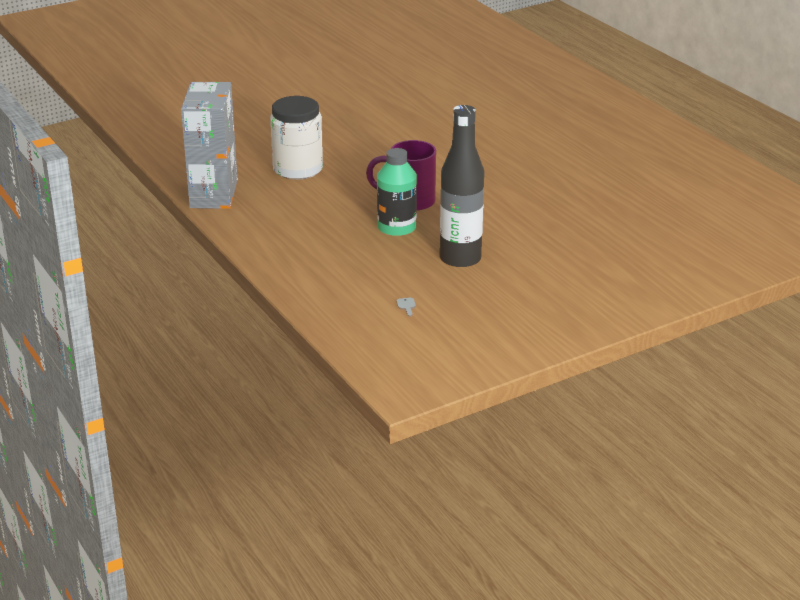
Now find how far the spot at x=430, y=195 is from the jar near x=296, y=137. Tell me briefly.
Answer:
0.2m
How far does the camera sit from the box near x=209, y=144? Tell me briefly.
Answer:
Somewhere near 2.2m.
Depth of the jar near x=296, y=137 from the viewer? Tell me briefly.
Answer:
The jar near x=296, y=137 sits about 2.2m away.
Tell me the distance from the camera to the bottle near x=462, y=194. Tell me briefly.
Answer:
2.0m or so.
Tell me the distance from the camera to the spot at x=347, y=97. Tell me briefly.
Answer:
About 2.6m.
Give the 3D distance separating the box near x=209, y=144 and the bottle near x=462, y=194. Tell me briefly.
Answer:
Just about 0.4m.
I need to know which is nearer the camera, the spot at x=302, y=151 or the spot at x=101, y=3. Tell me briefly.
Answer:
Looks like the spot at x=302, y=151.
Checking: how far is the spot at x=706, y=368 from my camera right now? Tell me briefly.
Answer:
It's about 3.4m away.
